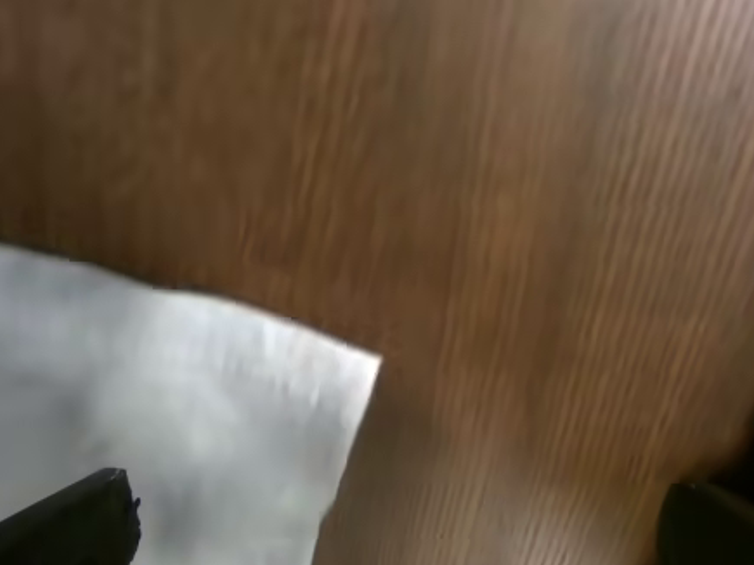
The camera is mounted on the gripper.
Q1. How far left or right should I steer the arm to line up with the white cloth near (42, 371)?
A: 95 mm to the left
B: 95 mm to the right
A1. A

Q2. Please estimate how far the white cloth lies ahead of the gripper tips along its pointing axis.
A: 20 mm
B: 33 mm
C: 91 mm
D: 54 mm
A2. D

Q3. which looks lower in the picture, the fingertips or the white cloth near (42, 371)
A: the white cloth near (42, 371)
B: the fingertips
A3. B

